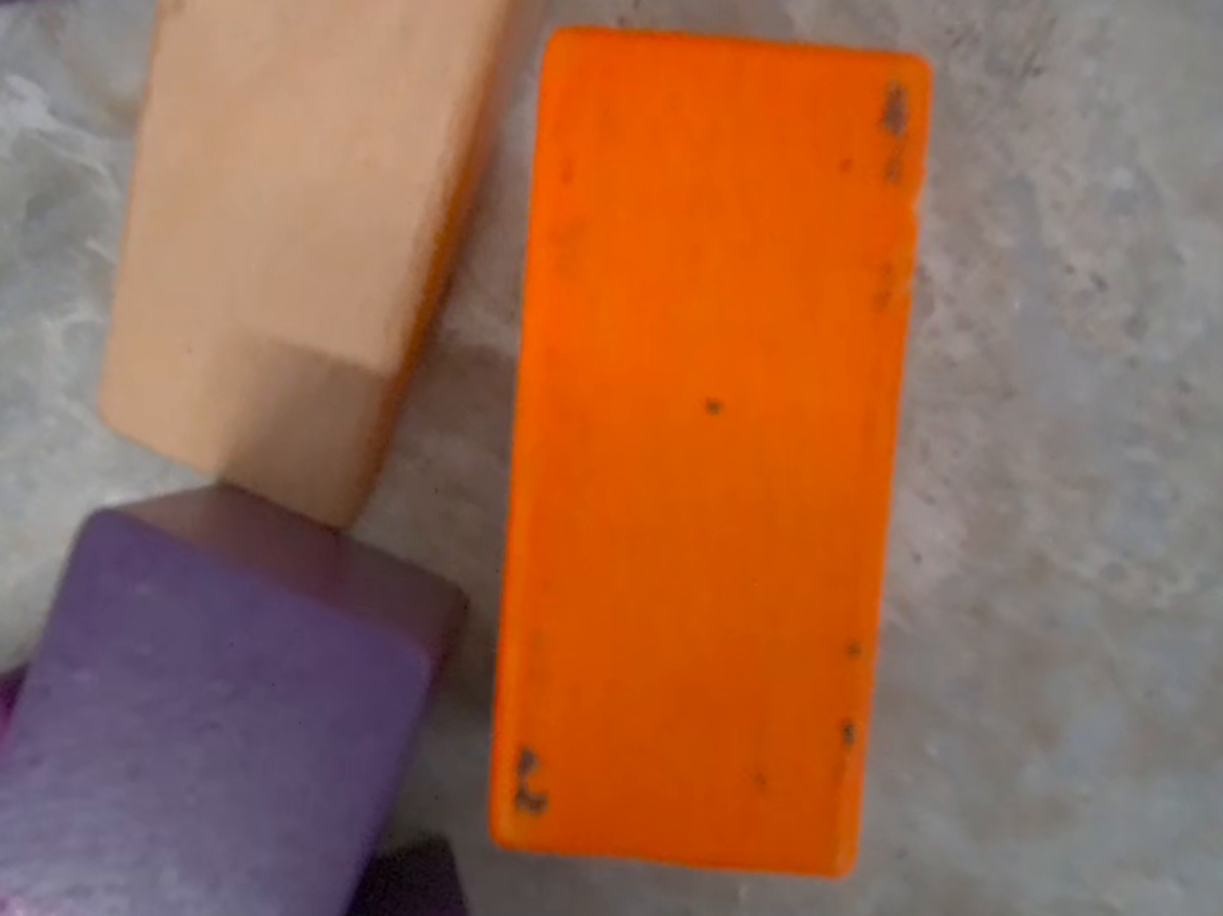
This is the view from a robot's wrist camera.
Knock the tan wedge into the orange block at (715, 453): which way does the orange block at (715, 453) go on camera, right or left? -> Right
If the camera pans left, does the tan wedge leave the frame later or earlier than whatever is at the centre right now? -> Later
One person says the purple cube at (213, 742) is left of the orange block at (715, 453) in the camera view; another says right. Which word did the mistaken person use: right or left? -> Right
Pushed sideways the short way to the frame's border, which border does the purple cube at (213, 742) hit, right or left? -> Left
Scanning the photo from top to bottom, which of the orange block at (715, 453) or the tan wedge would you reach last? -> The orange block
